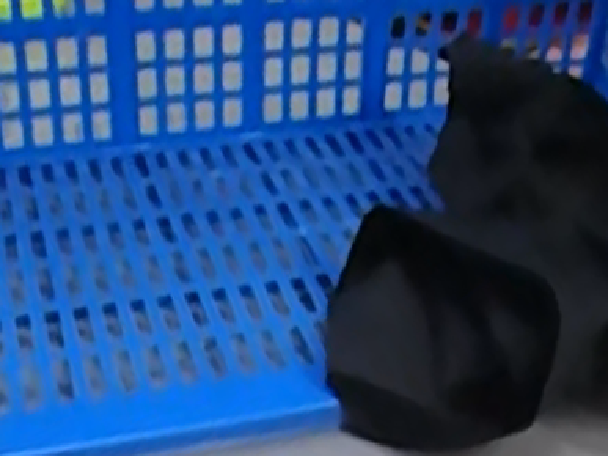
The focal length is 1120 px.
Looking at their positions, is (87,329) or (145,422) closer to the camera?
(145,422)

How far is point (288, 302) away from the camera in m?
0.657

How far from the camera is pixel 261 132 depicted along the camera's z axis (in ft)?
2.655

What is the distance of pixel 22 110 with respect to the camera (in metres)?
0.756

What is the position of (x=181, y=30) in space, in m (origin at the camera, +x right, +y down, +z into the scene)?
(-0.084, -0.136, 0.764)

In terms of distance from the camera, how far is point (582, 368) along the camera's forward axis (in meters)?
0.557

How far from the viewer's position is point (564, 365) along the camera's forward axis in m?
0.534

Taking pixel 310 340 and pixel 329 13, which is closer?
pixel 310 340

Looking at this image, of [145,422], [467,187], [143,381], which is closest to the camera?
[145,422]

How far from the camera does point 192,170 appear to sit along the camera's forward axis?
2.588 ft

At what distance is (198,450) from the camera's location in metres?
0.560

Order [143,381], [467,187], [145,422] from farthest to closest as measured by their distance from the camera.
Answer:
[467,187] > [143,381] > [145,422]

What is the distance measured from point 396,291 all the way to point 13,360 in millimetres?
215

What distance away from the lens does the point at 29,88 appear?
75.0 centimetres

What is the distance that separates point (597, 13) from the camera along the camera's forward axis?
852 millimetres

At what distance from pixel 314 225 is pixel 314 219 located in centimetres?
1.2

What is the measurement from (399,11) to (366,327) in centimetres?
28.2

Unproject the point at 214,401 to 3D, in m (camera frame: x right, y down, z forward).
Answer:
(-0.046, 0.089, 0.578)

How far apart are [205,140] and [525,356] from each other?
33.7 cm

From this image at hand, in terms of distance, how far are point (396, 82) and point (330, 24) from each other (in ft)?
0.234

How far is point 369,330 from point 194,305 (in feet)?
0.343

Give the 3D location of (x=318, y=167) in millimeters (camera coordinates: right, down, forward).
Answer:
(10, -43, 791)

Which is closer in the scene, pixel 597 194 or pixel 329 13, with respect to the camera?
pixel 597 194
